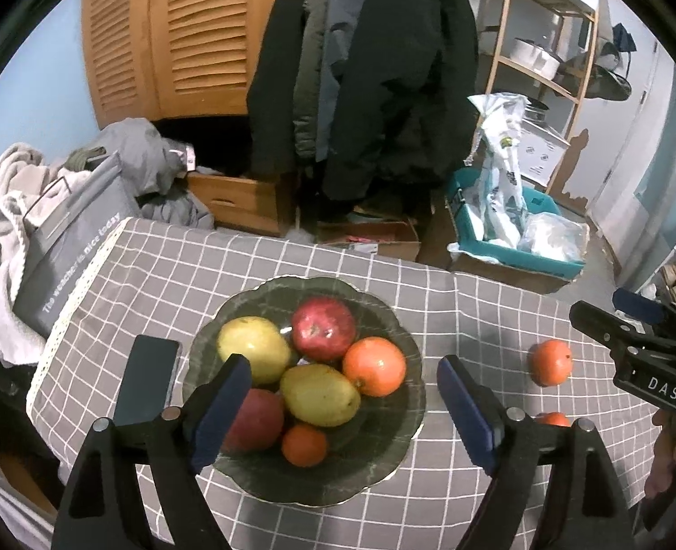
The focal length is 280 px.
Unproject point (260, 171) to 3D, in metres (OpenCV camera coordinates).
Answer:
(-0.176, -0.236, 0.574)

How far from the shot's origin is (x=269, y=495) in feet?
0.569

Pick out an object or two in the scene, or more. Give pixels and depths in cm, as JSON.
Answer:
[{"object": "pears", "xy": [319, 394], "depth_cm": 22.2}]

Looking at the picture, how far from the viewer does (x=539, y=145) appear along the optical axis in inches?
21.46

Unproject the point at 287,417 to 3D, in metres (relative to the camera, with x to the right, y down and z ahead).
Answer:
(-0.048, 0.134, 0.233)

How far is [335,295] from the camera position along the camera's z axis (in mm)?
313

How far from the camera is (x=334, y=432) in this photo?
0.815ft

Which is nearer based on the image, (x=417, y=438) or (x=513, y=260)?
(x=417, y=438)

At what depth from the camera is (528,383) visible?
28.9 cm

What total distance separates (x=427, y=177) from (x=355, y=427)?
530mm

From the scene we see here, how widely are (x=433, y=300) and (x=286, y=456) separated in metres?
0.258

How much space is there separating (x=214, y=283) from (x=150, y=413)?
19.4 centimetres

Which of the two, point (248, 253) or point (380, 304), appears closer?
point (380, 304)

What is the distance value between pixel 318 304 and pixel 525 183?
2.455ft

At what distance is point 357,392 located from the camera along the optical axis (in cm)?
24.1

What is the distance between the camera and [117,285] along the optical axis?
1.055 ft

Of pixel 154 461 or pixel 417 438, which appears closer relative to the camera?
pixel 154 461

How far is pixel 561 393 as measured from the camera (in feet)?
0.920
